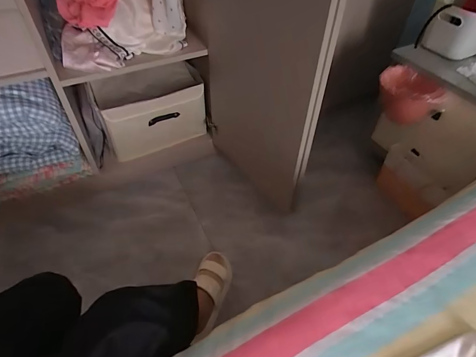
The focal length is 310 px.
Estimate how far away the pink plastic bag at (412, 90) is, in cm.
98.0
